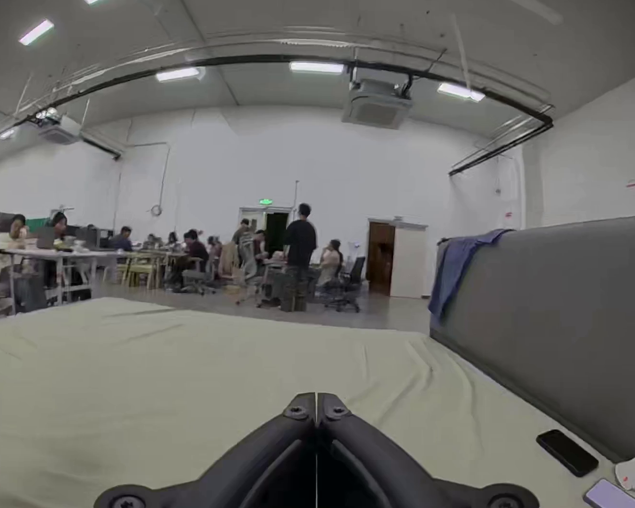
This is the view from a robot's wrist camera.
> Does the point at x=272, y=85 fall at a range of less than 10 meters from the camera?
Yes
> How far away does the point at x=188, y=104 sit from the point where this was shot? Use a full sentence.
The distance from the camera to the point at x=188, y=104 is 7.11 meters.
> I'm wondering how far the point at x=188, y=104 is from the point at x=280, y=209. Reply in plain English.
Straight-line distance, the point at x=280, y=209 to the point at x=188, y=104: 4.55 meters.
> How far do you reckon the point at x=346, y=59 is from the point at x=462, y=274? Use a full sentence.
Measured in 3D, the distance from the point at x=346, y=59 to the point at x=462, y=274 is 3.79 meters.
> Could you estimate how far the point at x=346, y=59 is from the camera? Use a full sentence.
The camera is separated from the point at x=346, y=59 by 3.40 meters.
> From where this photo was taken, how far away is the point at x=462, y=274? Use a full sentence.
The camera sees the point at x=462, y=274 at a depth of 1.06 meters.
